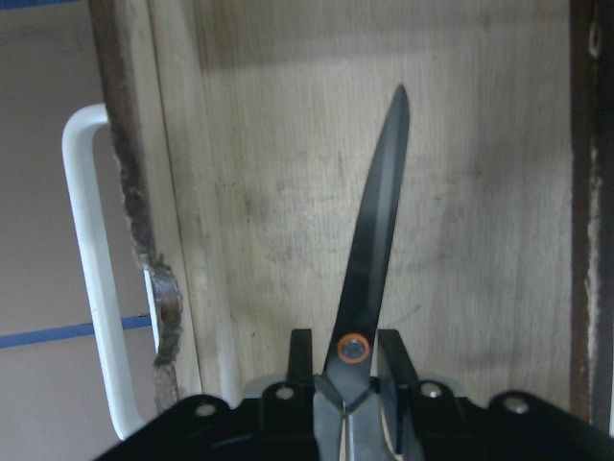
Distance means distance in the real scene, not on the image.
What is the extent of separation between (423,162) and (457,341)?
0.106m

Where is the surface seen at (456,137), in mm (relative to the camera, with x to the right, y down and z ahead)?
(76, -49, 239)

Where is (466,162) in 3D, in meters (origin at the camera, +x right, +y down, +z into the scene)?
(0.082, -0.036, 0.242)

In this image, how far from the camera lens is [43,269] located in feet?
1.139

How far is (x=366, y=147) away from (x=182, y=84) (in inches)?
3.91

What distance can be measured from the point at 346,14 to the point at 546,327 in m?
0.208

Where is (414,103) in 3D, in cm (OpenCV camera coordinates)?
(5.2, -6.6, 23.5)

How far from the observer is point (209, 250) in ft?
0.659

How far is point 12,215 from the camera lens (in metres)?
0.336

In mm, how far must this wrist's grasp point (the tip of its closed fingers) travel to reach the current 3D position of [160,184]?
89

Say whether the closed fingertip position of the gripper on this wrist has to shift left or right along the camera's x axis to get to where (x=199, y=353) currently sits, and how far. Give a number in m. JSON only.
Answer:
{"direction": "left", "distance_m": 0.061}

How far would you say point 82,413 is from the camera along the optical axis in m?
0.378

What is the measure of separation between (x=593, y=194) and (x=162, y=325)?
0.588 feet

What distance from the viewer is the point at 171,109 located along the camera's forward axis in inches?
6.83

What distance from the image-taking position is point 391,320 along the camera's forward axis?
10.15 inches

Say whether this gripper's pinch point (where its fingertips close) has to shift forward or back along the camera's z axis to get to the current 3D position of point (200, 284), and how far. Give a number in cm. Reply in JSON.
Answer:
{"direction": "forward", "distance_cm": 3.0}

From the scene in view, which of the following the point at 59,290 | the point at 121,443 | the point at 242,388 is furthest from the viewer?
the point at 59,290

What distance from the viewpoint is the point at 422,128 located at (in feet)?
0.779

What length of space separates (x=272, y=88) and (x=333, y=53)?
1.39 inches

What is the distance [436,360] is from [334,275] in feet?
0.267

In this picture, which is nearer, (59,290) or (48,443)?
(59,290)

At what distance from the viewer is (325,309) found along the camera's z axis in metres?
0.252

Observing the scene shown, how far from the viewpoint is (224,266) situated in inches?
9.53

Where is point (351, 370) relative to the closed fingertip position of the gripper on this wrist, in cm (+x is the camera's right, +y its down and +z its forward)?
(0.0, 0.6, -1.7)

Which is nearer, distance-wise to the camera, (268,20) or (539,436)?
(539,436)

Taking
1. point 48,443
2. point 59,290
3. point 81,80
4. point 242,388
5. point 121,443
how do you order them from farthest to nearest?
point 48,443 → point 59,290 → point 81,80 → point 242,388 → point 121,443

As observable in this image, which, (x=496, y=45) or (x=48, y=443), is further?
(x=48, y=443)
